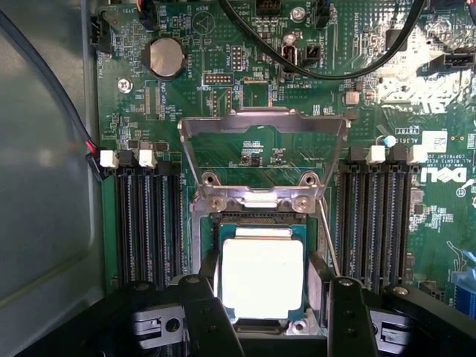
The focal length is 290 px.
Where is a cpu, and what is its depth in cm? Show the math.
Location: (262, 277)
Opposite edges: (260, 318), (261, 225)
Size in pixels = sqrt((261 - 260)**2 + (318 - 225)**2) = 93 px
True size ~ 4.8 cm
Depth = focal length * true size / size in pixels = 290 * 4.8 / 93 = 15.0 cm
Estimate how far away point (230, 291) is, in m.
0.149
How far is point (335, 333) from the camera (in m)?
0.074
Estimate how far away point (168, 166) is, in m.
0.150
